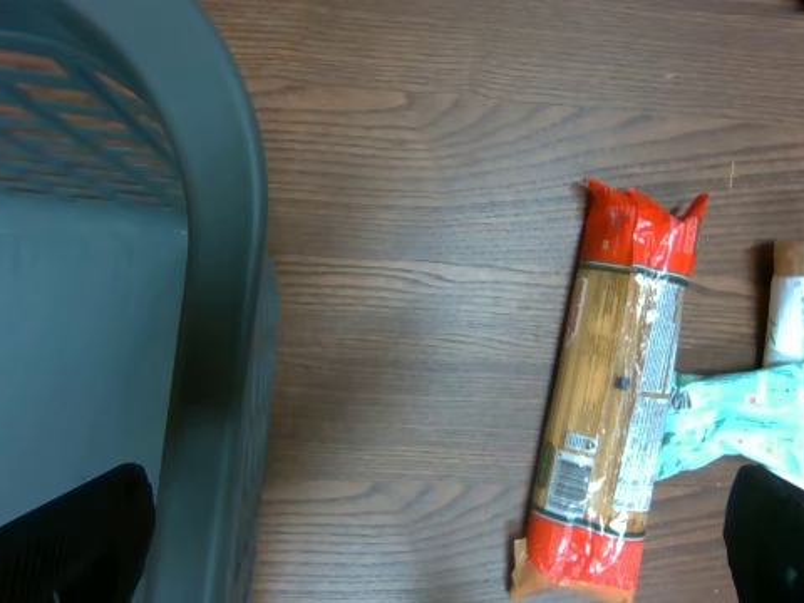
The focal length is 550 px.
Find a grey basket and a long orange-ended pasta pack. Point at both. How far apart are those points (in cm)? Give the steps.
Grey basket: pixel (81, 258), depth ≈ 36.1 cm
Long orange-ended pasta pack: pixel (580, 550), depth ≈ 37.6 cm
Gap across the image ≈ 39.3 cm
Depth gap = 37.6 - 36.1 = 1.5 cm
Straight-line distance = sqrt(gap across the image^2 + depth gap^2) = sqrt(39.3^2 + 1.5^2) = 39.3 cm
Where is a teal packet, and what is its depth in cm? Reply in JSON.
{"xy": [742, 412], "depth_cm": 38.8}
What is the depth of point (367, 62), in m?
0.392
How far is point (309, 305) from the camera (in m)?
0.392
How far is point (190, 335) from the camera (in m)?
0.131
